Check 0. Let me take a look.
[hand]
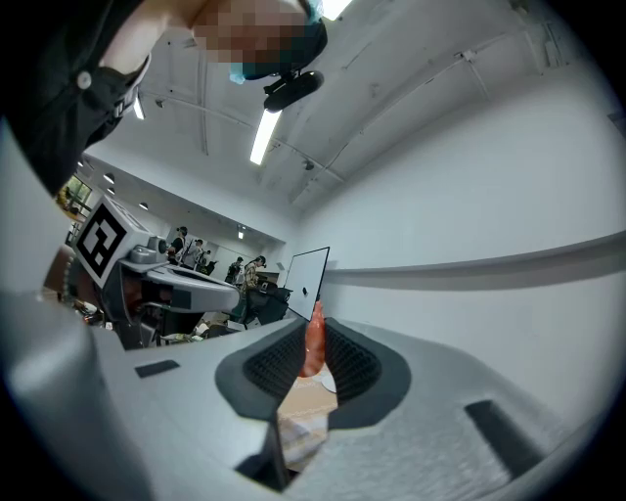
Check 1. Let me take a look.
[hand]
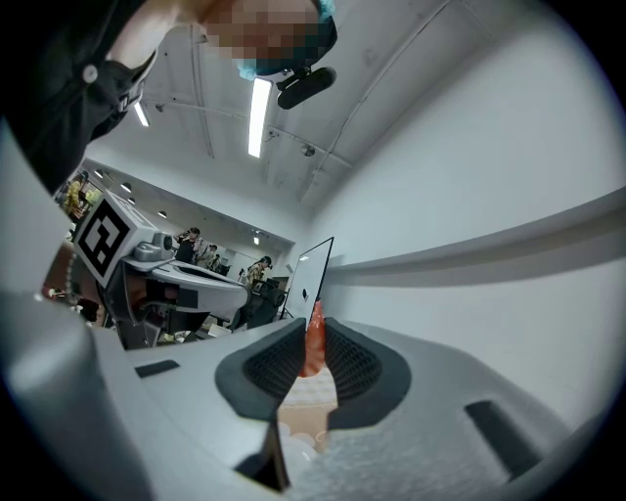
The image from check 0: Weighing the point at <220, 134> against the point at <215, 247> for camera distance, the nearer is the point at <220, 134>.
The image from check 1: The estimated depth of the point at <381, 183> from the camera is 1.18 m.
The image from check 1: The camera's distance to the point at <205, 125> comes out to 2.07 m.
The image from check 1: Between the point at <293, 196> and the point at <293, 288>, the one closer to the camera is the point at <293, 288>.
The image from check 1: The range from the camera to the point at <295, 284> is 2.01 m.
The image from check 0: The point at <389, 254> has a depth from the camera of 1.15 m.
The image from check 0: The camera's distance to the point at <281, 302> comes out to 1.56 m.
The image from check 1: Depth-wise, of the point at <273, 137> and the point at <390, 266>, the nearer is the point at <390, 266>.
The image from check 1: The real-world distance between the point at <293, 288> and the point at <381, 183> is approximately 1.66 m.
